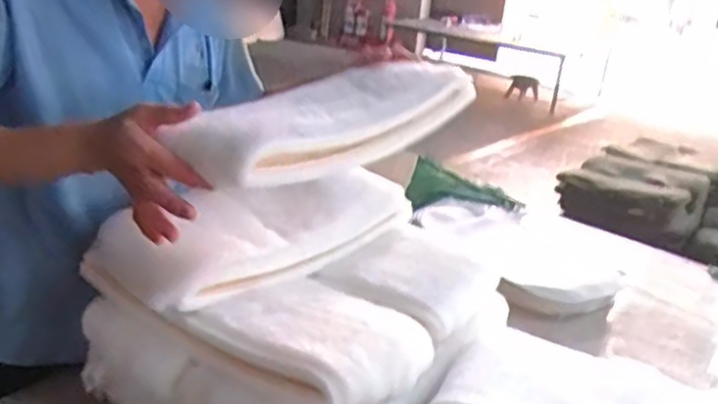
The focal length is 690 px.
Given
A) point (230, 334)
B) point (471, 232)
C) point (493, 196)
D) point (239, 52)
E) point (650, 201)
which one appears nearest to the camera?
point (230, 334)

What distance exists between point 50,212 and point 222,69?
345 mm

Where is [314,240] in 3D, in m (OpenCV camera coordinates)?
(-0.064, 0.055, 0.988)

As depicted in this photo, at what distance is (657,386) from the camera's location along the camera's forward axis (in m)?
0.876

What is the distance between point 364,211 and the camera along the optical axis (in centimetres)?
105.0

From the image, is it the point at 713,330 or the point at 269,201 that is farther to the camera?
the point at 713,330

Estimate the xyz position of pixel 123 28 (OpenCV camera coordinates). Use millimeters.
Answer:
(-304, -223, 892)

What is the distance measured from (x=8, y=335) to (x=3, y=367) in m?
0.047

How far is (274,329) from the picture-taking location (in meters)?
0.774

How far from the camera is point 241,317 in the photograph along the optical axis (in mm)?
823

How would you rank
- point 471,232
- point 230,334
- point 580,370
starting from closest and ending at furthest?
point 230,334
point 580,370
point 471,232

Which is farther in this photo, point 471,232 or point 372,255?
point 471,232

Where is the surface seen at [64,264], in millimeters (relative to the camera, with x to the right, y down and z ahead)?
(-428, 90, 1007)

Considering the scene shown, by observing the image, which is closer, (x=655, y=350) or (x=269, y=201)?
(x=269, y=201)

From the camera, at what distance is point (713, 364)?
4.106ft

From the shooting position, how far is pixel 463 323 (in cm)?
92.3

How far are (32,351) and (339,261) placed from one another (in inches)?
19.10

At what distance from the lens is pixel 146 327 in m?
0.807

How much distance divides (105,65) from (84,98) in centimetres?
5.1

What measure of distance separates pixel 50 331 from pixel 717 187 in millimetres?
2385

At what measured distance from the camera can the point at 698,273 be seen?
1536 millimetres

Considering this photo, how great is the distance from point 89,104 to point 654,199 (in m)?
1.978

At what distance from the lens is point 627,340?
129.3 cm
